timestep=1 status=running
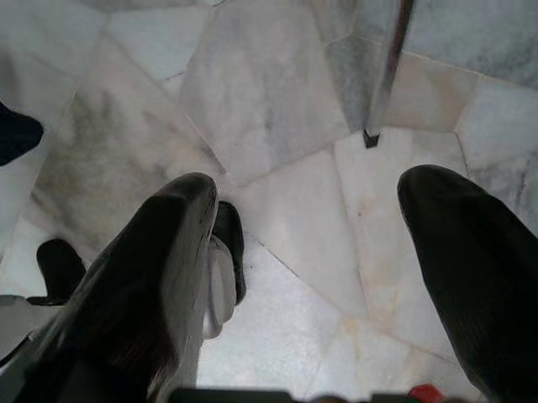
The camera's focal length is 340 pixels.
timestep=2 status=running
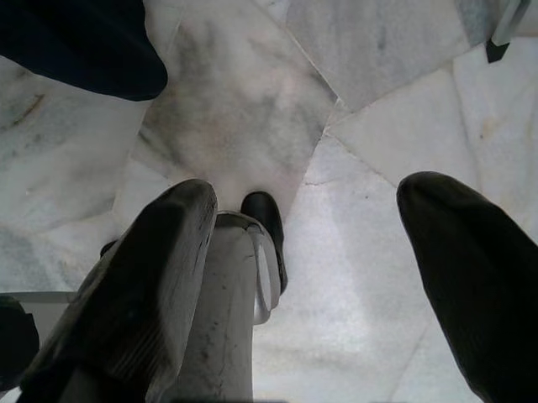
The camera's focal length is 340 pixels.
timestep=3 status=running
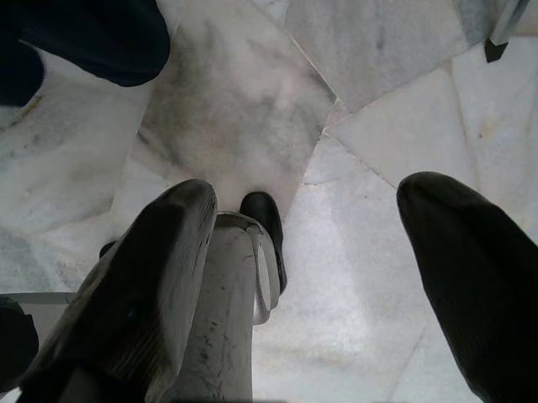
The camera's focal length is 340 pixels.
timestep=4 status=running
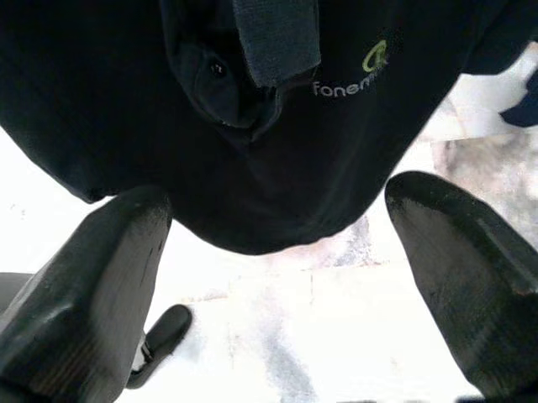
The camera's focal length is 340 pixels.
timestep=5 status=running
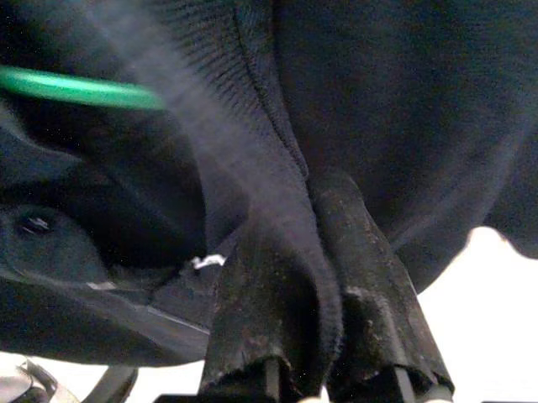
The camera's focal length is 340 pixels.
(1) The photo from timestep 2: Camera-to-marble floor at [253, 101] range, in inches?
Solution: 23.6in
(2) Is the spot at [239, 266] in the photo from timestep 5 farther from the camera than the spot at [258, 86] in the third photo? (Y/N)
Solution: N
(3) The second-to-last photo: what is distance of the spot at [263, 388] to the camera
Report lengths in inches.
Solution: 25.6in
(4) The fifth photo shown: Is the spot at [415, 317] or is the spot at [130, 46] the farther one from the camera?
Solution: The spot at [130, 46]
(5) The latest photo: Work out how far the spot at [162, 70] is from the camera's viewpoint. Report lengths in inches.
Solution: 3.1in
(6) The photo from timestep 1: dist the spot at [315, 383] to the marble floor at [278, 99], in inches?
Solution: 20.9in
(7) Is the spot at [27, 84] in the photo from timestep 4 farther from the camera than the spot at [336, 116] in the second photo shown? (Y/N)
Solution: N
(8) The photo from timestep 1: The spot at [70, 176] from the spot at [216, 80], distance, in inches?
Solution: 12.4in
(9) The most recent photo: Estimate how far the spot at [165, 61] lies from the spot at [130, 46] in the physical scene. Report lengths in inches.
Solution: 0.4in
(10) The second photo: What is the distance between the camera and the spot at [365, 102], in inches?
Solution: 23.4in
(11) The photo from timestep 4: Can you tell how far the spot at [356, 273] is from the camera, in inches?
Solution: 28.5in
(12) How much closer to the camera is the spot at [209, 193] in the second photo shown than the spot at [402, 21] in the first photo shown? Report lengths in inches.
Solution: 11.9in
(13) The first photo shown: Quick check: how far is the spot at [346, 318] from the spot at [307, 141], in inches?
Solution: 13.3in
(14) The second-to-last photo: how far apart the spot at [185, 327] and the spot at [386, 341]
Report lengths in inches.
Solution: 16.3in
